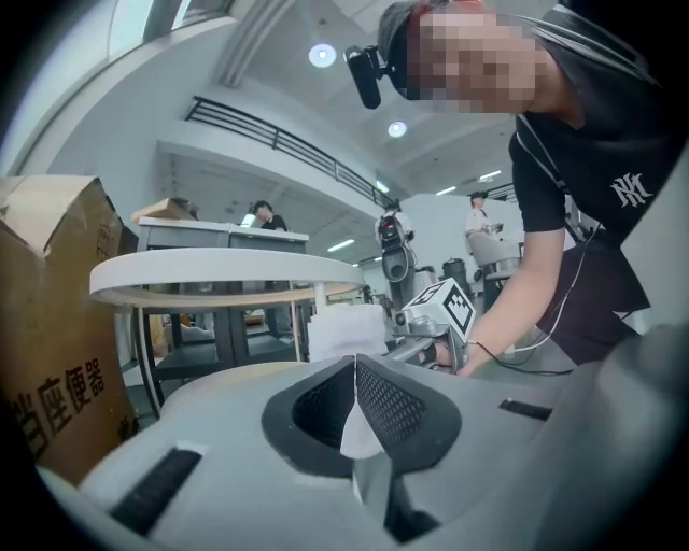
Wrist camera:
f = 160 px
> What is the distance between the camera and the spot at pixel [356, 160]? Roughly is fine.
Roughly 447 cm.
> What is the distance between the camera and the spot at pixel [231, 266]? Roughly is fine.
Roughly 11 cm.
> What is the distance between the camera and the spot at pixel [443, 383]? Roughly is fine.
Roughly 7 cm.
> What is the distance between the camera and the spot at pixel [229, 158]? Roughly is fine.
Roughly 164 cm.
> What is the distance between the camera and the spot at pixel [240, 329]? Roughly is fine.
Roughly 60 cm.
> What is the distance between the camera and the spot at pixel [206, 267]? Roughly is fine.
Roughly 10 cm.
